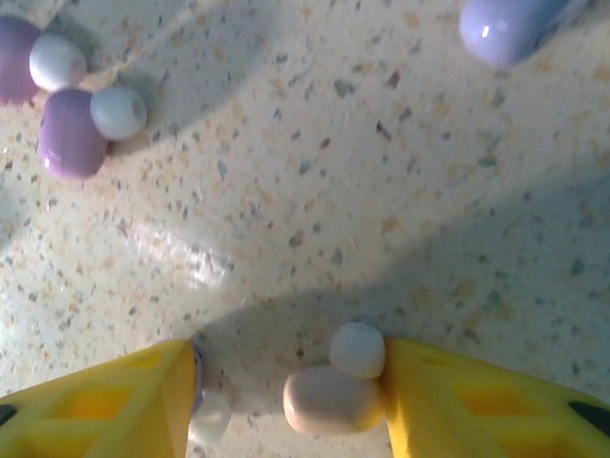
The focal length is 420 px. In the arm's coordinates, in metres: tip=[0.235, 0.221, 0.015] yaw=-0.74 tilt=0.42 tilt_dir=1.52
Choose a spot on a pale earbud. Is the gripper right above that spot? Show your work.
Pale earbud: pixel (327, 403)
Going straight down, the gripper lands at: (294, 347)
Offset right in the picture ≈ 0.009 m
Offset up in the picture ≈ -0.010 m
Picture right, in the arm's axes = (cos(yaw), sin(yaw)) = (cos(-0.74), sin(-0.74)) = (0.738, -0.674)
Picture up, in the arm's axes = (-sin(yaw), cos(yaw)) = (0.674, 0.738)
Move = offset right × picture right + offset up × picture up = 0.009 × (0.738, -0.674) + (-0.010) × (0.674, 0.738) = (0.000, -0.013) m
Goal = tip + move = (0.235, 0.221) + (0.000, -0.013) = (0.235, 0.208) m
Distance to move = √(0.000² + (-0.013)²) = 0.013 m
Lined up (within 0.02 m)? 0.013 < 0.02, so yes
